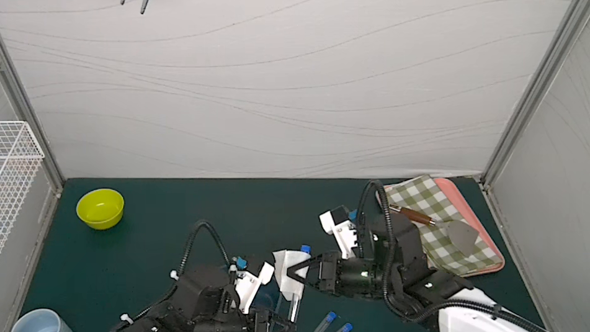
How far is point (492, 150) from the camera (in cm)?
120.1
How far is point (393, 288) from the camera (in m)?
0.645
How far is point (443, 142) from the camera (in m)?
1.182
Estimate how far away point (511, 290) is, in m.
1.033
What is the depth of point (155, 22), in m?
0.919
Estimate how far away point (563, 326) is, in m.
0.997
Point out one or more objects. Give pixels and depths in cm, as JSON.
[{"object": "yellow green bowl", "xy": [102, 208], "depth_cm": 114.0}, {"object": "wooden handled metal spatula", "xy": [464, 234], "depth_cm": 110.4}]
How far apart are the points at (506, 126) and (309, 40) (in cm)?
56.8
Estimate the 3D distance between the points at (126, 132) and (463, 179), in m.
0.919
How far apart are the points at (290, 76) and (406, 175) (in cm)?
42.4
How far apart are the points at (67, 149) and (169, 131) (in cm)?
28.6
